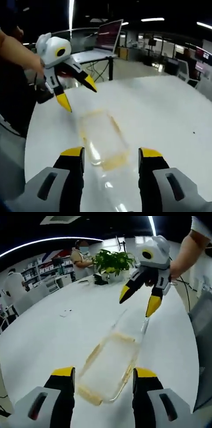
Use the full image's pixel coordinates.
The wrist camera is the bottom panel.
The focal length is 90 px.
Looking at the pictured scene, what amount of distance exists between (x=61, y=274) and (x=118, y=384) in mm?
4620

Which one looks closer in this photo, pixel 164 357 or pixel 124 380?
pixel 124 380

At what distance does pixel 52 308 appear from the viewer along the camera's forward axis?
535 mm

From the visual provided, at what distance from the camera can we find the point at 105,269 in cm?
68.8

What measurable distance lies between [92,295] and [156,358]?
522mm

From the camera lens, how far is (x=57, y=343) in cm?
29.7

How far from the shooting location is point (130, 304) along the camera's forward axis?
17.23 inches

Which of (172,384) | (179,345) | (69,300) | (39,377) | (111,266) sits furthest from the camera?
(111,266)

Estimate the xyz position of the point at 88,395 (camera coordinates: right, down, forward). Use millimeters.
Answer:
(-39, 163, 158)

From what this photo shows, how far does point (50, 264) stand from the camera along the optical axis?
4188mm

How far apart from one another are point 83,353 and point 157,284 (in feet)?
0.867

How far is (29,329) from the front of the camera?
39.4cm

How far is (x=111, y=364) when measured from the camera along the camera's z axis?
8.62 inches

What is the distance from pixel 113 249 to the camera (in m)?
4.697

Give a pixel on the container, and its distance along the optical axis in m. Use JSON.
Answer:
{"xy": [108, 368], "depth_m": 0.210}

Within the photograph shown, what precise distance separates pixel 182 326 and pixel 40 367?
20.89 inches

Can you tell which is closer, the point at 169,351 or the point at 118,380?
the point at 118,380

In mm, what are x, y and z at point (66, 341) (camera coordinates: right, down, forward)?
(-135, 66, 299)
